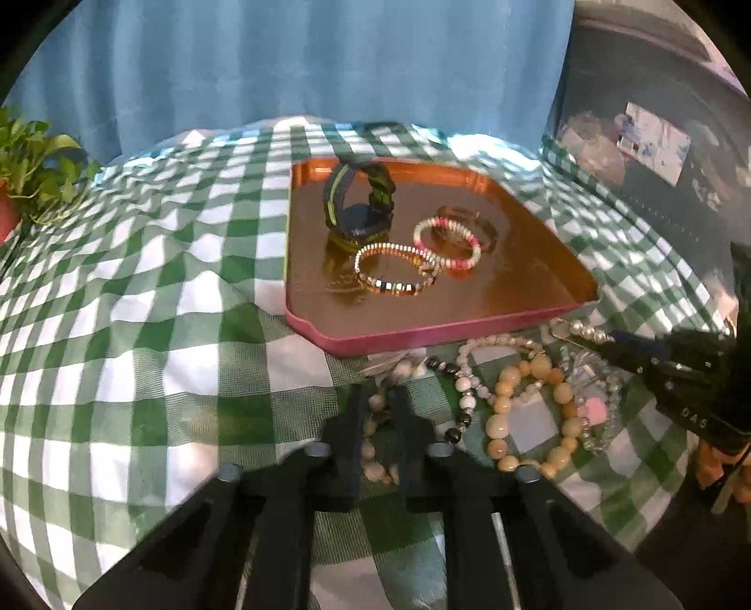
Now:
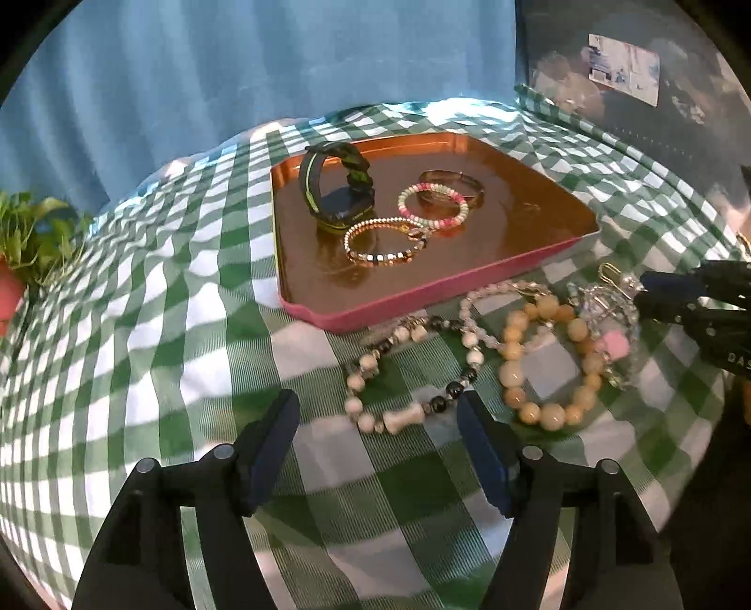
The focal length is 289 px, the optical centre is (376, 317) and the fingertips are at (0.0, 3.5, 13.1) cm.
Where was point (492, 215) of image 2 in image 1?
[501, 265]
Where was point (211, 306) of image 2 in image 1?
[208, 296]
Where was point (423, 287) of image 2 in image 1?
[429, 328]
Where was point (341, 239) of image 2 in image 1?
[351, 256]
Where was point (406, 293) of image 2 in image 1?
[411, 330]
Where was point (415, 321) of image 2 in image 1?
[416, 359]
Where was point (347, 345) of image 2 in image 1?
[344, 370]
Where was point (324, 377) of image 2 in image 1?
[317, 397]
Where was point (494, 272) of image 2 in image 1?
[496, 325]
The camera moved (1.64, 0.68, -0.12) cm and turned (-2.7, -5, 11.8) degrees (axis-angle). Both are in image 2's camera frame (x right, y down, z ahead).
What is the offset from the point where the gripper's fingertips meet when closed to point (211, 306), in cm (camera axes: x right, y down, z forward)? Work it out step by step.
Same point in image 1: (208, 296)
Lens distortion: large, but it has little effect on this depth
Corrected for the turn = (208, 296) rotated by (2.7, 5, -11.8) degrees = (238, 314)
Parallax in x = 238 - 211 = 27 px
Pixels from centre = 238 - 376 = -138 px
Depth = (focal length * move right - pixels from centre * move ahead) / parallax = (289 * 1.64 - (-138) * (-0.12)) / 27 = (473.96 - 16.56) / 27 = 457.4 / 27 = 16.9 cm
Right of the camera ≈ -10.9 cm
Down from the camera ≈ -0.7 cm
Offset = (right, down, depth) - fingertips = (-10.9, -0.7, 16.9) - (0.0, 3.5, 13.1) = (-10.9, -4.2, 3.8) cm
Is that point where the fingertips would close? no
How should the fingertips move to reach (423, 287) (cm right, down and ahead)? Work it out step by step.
Same point in image 1: (429, 328)
Lens distortion: small
Corrected for the turn = (429, 328) rotated by (2.7, 5, -11.8) degrees = (455, 301)
Parallax in x = 455 - 423 = 32 px
Pixels from centre = 455 - 376 = 79 px
Depth = (focal length * move right - pixels from centre * move ahead) / parallax = (289 * 1.64 - 79 * (-0.12)) / 32 = (473.96 - (-9.48)) / 32 = 483.44 / 32 = 15.1 cm
Right of the camera = (x - centre x) * depth / focal length = (423 - 376) * 15.1 / 289 = 2.5 cm
Down from the camera = (y - centre y) * depth / focal length = (287 - 317) * 15.1 / 289 = -1.6 cm
Offset = (right, down, depth) - fingertips = (2.5, -1.6, 15.1) - (0.0, 3.5, 13.1) = (2.5, -5.1, 2.0) cm
Is that point where the fingertips would close? no
